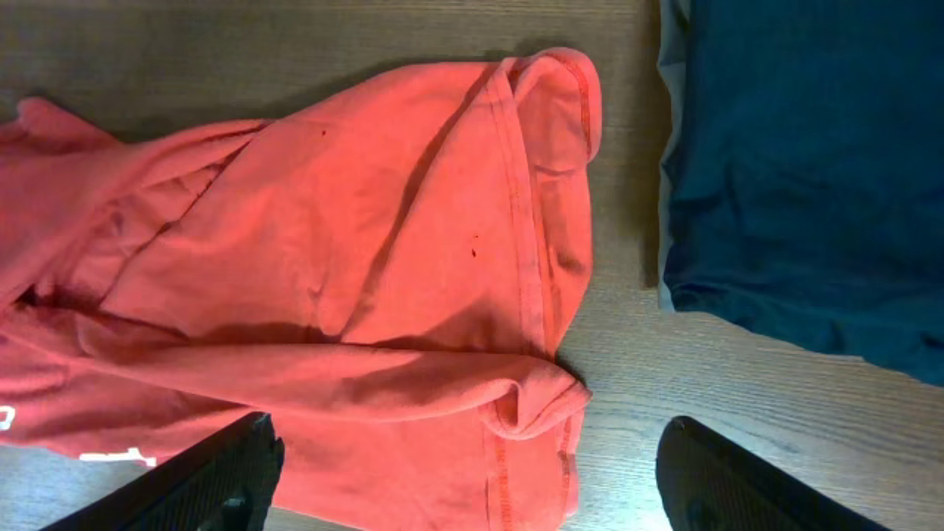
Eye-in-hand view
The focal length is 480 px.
The straight-line distance between the gripper tips and the cloth located at [316, 266] is 256 mm.
